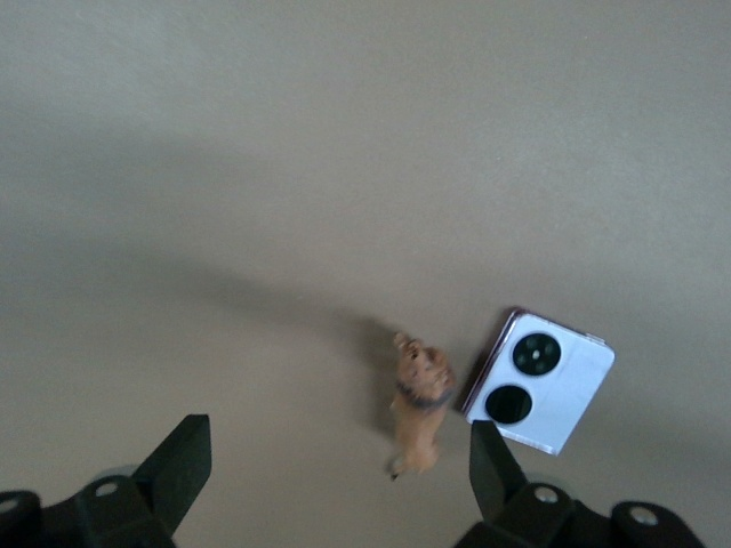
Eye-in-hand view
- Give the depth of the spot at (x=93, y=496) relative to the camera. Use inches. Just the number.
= 4.1
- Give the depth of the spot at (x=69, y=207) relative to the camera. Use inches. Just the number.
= 11.1
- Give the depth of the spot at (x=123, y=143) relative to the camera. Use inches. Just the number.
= 10.7
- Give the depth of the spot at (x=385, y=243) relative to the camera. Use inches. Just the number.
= 11.2
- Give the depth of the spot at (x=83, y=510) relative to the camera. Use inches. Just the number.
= 3.9
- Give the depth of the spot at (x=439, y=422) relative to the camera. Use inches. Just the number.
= 10.3
